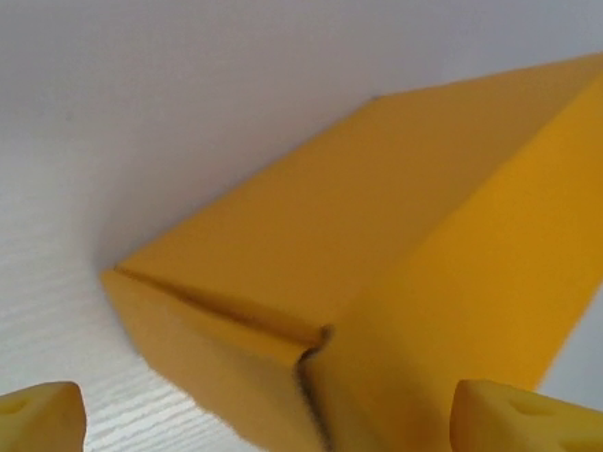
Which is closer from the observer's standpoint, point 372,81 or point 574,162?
point 574,162

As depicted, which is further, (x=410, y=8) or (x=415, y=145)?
(x=410, y=8)

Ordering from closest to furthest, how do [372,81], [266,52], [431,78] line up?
[266,52]
[372,81]
[431,78]

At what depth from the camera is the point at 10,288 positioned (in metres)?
0.158

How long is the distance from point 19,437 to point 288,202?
4.19 inches

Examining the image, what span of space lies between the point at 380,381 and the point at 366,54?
0.180m

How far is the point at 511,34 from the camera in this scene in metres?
0.313

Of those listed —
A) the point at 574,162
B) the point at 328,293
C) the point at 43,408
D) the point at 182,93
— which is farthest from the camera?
the point at 182,93

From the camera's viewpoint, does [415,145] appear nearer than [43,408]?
No

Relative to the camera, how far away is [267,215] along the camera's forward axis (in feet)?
0.528

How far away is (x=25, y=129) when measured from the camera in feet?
0.517

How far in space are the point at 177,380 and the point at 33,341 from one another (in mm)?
48

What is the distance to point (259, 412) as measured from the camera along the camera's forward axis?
4.83 inches

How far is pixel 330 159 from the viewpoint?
0.189 m

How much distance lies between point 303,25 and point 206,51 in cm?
4.9

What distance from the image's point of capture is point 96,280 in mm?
176

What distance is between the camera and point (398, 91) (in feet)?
0.850

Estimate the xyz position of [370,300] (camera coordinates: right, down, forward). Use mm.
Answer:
(12, 14, 101)

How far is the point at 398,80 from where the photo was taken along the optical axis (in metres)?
0.259

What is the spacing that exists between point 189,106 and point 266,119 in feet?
0.112

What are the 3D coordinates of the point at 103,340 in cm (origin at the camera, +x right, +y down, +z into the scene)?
(-6.8, 3.9, 17.9)

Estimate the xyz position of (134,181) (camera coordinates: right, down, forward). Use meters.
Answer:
(-0.058, -0.015, 0.181)
